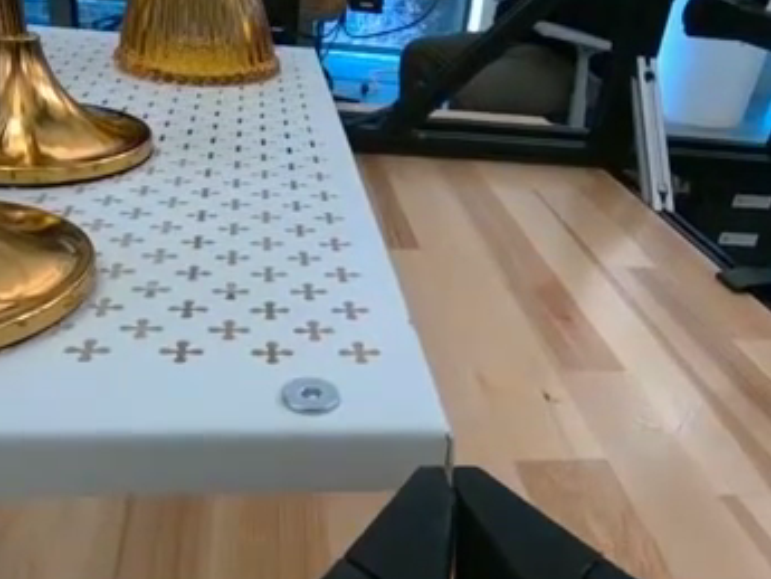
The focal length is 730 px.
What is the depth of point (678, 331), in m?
0.497
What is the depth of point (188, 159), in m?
0.236
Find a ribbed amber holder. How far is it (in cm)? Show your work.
Location: (195, 39)
Edge pixels: (124, 26), (267, 26)
Size in the image = 267 - 124 = 143 px
Physical size: about 6.2 cm
Distance = focal length * physical size / size in the image = 730 * 6.2 / 143 = 31.7 cm
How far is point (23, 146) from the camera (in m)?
0.200
